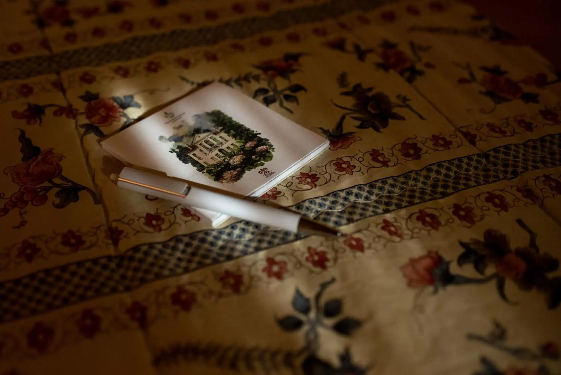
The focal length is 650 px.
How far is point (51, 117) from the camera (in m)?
0.44
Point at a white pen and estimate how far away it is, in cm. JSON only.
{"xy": [218, 202], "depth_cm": 37.0}
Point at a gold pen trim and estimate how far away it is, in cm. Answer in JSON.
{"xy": [152, 187], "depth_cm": 38.0}
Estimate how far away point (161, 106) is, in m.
0.45
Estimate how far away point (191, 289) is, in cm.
35.0
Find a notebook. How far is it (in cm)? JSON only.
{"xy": [219, 143], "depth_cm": 41.8}
